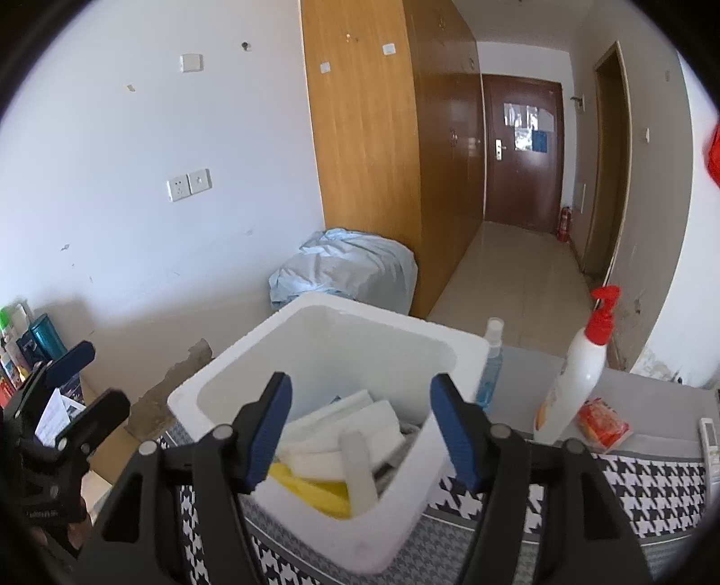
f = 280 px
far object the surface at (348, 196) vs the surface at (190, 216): the surface at (348, 196)
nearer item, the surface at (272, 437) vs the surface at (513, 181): the surface at (272, 437)
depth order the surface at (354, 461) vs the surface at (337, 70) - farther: the surface at (337, 70)
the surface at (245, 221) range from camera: 1092 mm
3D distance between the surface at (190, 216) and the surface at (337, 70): 990 mm
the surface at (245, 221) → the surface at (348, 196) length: 573 mm
